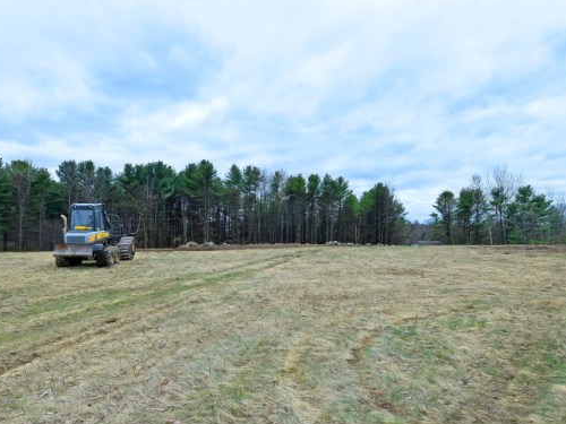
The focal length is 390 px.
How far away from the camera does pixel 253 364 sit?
5045 millimetres

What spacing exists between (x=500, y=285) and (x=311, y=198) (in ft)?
158

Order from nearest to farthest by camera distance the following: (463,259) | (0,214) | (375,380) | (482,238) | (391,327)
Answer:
(375,380), (391,327), (463,259), (0,214), (482,238)

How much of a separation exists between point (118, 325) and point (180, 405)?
11.4 ft

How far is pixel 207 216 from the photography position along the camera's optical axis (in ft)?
168

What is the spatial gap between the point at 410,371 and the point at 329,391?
1188 millimetres

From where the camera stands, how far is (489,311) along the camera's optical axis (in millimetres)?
7843

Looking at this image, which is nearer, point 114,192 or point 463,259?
point 463,259

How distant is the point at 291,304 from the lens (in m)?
8.48

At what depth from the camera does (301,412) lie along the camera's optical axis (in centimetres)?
385

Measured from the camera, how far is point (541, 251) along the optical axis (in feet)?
76.7

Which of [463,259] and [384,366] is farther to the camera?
[463,259]

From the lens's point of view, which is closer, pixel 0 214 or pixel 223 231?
pixel 0 214

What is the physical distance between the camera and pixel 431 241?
6089cm

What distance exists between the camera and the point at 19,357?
5248mm

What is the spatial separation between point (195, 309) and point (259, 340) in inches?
98.5

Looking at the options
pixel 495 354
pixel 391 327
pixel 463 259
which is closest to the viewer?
pixel 495 354

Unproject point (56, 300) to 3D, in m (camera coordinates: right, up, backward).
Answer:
(-5.19, -2.02, -9.02)

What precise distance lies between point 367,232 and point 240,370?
190 ft

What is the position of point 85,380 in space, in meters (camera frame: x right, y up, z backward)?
(-2.25, -1.92, -4.52)

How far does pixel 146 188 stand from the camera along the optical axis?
49.1 metres

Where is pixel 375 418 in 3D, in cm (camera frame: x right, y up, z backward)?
(87, -195, -375)

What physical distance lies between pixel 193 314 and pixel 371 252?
17499 millimetres
